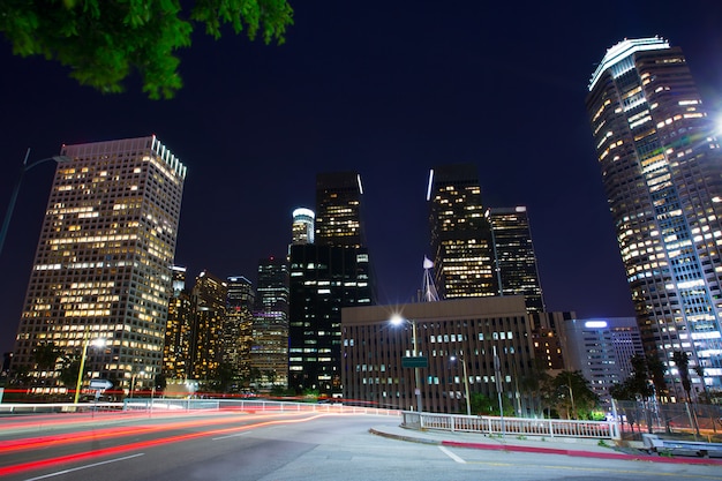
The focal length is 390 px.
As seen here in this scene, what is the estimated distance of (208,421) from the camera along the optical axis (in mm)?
26828

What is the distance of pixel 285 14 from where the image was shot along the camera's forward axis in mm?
5672

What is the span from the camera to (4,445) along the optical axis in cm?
1385

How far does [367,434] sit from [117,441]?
41.4ft

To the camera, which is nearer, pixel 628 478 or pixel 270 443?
pixel 628 478

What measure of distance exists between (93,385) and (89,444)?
4550 centimetres

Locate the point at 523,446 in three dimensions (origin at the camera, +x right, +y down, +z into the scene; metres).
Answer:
(6.69, 8.52, 16.30)

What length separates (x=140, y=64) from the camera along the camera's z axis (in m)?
5.00

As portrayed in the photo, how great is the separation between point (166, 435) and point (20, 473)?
902cm

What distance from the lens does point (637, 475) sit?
1110 cm

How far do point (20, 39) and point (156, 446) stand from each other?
14275mm

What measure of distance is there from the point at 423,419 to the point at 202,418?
16806mm

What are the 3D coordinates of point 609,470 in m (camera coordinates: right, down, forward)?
(7.56, 6.98, 12.01)

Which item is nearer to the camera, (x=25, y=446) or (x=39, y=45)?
(x=39, y=45)

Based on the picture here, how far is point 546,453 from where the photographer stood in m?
15.5

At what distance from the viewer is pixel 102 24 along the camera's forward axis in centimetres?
455

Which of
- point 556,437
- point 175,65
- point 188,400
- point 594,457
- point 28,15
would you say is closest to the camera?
point 28,15

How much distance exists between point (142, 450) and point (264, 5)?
14.2 m

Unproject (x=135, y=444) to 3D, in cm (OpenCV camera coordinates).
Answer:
(-831, 752, 1455)

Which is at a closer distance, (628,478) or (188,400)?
(628,478)

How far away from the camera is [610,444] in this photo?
58.9ft

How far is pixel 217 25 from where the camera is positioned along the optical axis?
5.38 m

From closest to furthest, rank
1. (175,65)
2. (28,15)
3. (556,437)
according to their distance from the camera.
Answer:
(28,15) < (175,65) < (556,437)
